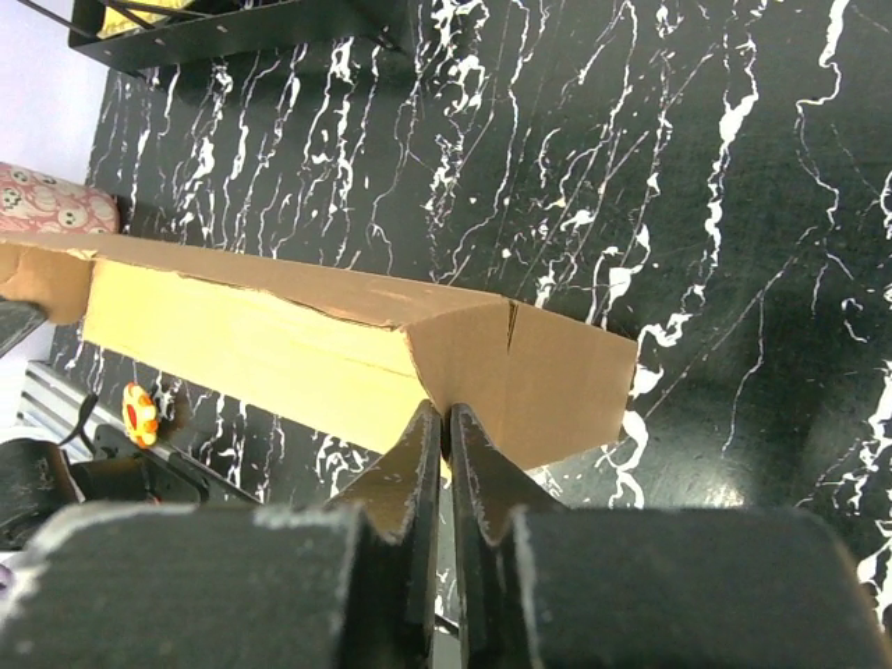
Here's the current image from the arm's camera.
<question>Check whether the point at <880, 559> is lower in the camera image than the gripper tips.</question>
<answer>yes</answer>
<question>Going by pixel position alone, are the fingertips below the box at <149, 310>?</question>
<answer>yes</answer>
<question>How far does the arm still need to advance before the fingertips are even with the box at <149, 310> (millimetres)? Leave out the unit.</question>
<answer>107</answer>
